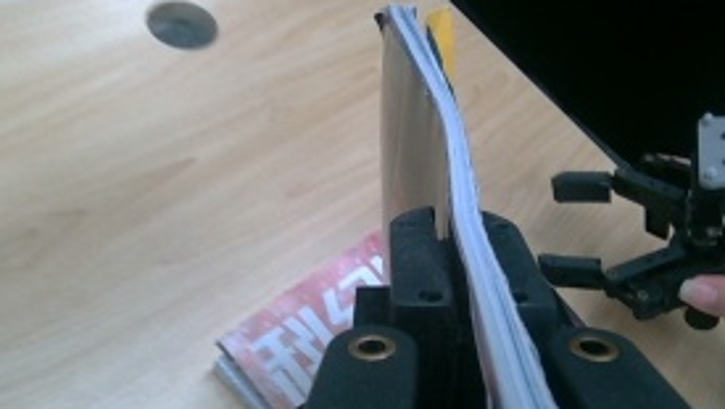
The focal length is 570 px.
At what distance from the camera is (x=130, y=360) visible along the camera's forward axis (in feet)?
0.97

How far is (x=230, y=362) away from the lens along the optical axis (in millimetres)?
290

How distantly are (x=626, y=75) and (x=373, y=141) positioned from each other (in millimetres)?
825

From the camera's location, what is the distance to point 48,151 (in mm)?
342

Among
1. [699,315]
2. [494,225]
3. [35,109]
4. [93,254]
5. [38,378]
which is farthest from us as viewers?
[699,315]

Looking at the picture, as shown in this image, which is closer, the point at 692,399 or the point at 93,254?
the point at 93,254

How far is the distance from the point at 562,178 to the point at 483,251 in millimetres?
341

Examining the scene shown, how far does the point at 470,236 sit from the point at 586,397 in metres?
0.03

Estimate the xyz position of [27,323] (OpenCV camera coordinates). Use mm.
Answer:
(-166, 59, 290)

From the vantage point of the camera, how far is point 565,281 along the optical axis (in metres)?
0.35

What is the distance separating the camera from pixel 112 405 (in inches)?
11.08

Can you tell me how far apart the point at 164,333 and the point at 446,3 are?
15.91 inches

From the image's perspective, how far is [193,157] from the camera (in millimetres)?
371

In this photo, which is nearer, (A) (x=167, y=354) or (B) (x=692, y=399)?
(A) (x=167, y=354)

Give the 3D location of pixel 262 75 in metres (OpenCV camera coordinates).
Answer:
(-0.073, -0.094, 0.427)

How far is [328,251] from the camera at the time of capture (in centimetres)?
36.6

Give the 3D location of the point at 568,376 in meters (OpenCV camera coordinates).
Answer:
(0.024, 0.020, 0.065)

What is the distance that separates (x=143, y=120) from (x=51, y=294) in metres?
0.13

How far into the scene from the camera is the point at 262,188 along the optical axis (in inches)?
14.75

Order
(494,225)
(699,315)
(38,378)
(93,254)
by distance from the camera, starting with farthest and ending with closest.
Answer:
(699,315) > (93,254) > (38,378) > (494,225)

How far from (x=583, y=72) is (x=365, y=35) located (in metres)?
0.80

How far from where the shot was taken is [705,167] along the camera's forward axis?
0.963 ft
